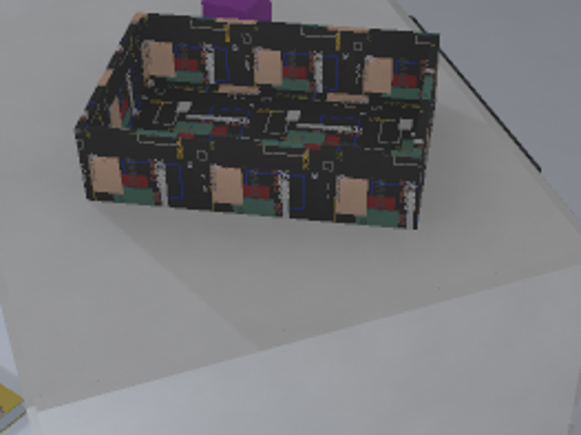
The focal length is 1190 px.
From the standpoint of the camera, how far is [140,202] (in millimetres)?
517

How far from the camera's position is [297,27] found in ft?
1.820

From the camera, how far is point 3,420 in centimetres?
113.2

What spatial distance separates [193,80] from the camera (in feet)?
1.917

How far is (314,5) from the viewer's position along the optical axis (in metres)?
0.645

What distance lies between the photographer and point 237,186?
50.2 cm

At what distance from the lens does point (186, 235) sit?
50.2 centimetres

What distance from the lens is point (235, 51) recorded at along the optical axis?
56.9cm

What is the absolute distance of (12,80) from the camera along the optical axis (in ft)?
1.956
